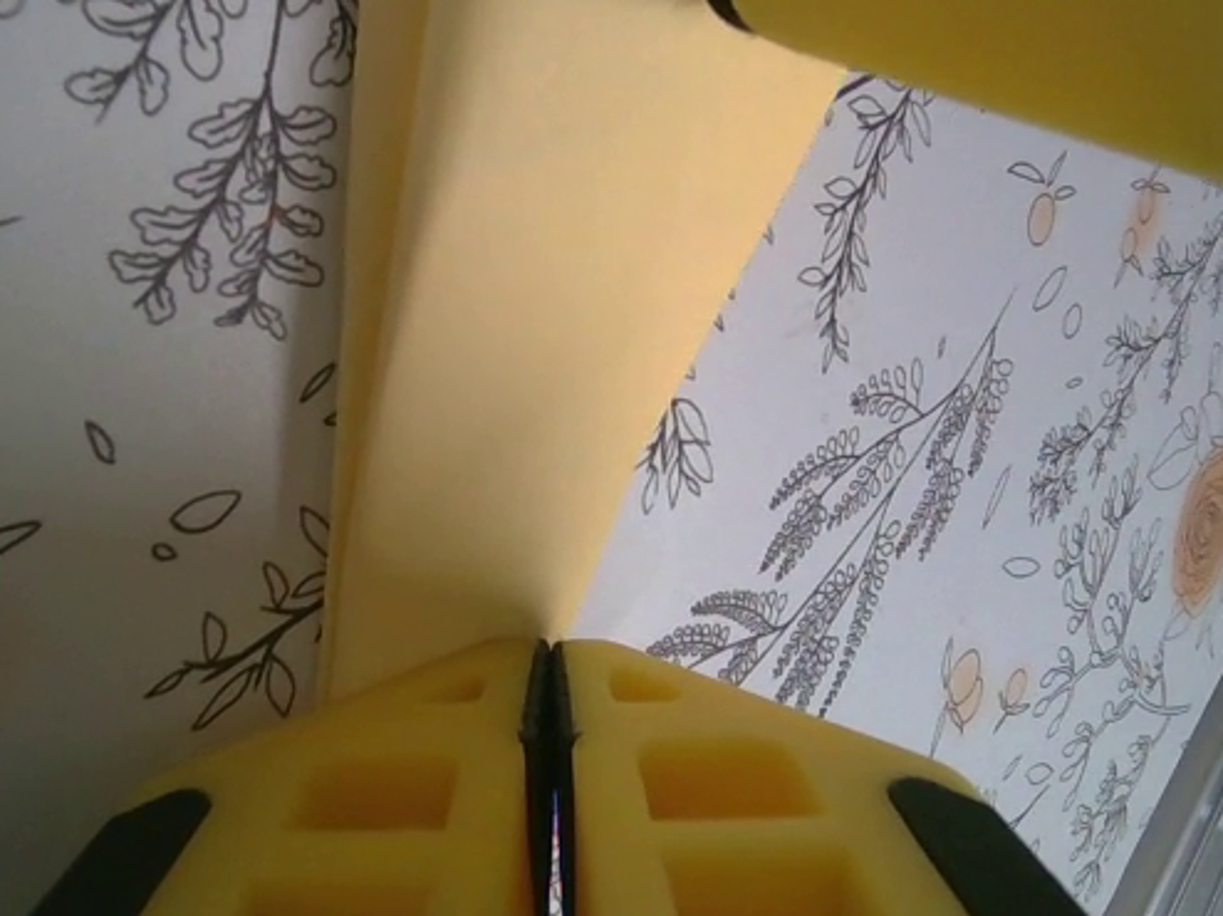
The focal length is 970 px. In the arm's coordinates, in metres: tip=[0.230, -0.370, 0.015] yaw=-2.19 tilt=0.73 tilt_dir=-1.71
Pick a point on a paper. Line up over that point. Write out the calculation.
Paper: at (545, 278)
Where the gripper would land: (531, 671)
Gap right in the image ≈ -0.003 m
Gap up in the image ≈ 0.040 m
Image right, in the arm's axes = (cos(yaw), sin(yaw)) = (cos(-2.19), sin(-2.19)) = (-0.580, -0.814)
Image up, in the arm's axes = (-sin(yaw), cos(yaw)) = (0.814, -0.580)
Move = gap right * image right + gap up * image up = -0.003 * (-0.580, -0.814) + 0.040 * (0.814, -0.580) = (0.034, -0.021) m
Target = tip + move = (0.230, -0.370) + (0.034, -0.021) = (0.264, -0.391) m
Distance to move = sqrt(0.034^2 + (-0.021)^2) = 0.040 m
Already lined up (within 0.02 m)? 0.040 >= 0.02, so no
